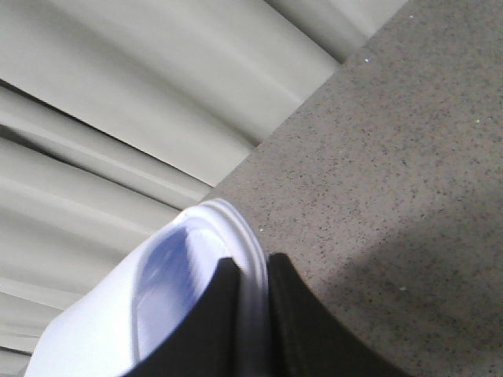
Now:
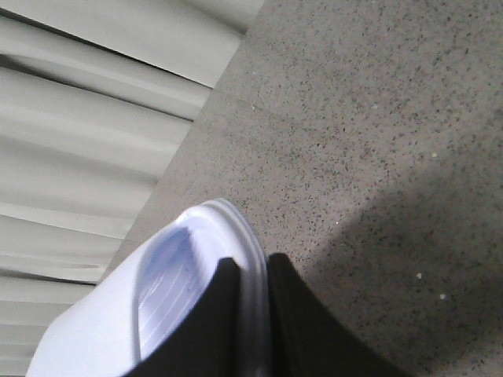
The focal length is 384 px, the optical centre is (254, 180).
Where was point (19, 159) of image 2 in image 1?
out of view
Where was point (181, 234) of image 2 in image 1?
moved
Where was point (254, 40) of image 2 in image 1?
[266, 158]
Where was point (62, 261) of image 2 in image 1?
[1, 330]
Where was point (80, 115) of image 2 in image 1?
[69, 193]
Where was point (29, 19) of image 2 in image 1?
[44, 100]
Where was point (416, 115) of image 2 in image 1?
[451, 320]
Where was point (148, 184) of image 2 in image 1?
hidden
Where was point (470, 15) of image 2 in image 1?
out of view
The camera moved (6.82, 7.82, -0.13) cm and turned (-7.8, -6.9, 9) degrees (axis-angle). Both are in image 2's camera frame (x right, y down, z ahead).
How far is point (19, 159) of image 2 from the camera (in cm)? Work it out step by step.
Same point in image 1: out of view, so can't triangulate
Depth: about 67.2 cm
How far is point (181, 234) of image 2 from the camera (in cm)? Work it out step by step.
Same point in image 1: it moved, so can't triangulate
Depth: about 16.7 cm
